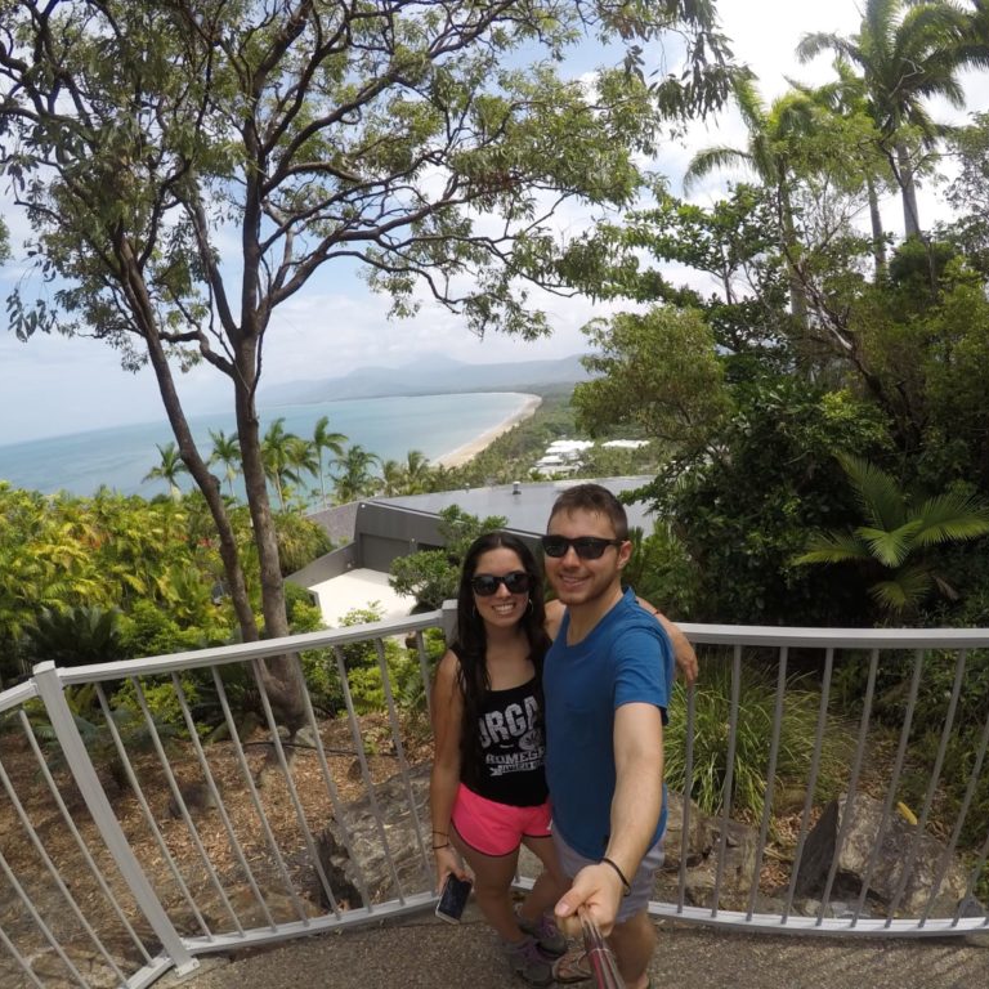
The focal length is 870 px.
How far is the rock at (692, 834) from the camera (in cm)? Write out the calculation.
Edges: (674, 792), (670, 869)
Actual size: about 33.0 cm
Apparent size = sqrt((674 - 670)^2 + (869 - 792)^2) = 77 px
Distance = focal length * actual size / apparent size = 870 * 33.0 / 77 = 372.9 cm
